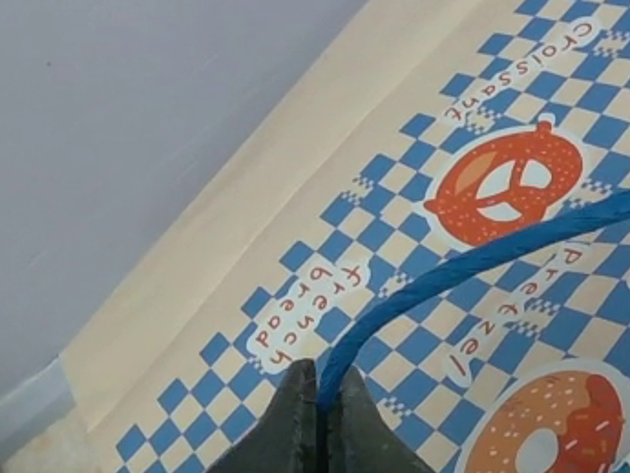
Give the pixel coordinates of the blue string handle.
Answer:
(588,209)

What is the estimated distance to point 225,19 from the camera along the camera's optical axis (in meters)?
0.422

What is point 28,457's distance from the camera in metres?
0.500

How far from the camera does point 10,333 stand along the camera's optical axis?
0.491 meters

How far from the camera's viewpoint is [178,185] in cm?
48.0

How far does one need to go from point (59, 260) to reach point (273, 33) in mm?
201

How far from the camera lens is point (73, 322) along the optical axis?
51.2cm

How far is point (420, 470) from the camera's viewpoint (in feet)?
0.292

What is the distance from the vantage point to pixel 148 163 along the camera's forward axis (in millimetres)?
459

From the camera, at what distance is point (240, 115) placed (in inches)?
18.45

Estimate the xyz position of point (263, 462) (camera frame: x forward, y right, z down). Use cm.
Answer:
(9.1, -0.7, 3.0)

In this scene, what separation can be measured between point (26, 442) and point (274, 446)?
47.5 centimetres

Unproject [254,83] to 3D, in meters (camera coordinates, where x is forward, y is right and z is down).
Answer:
(0.457, -0.038, -0.095)
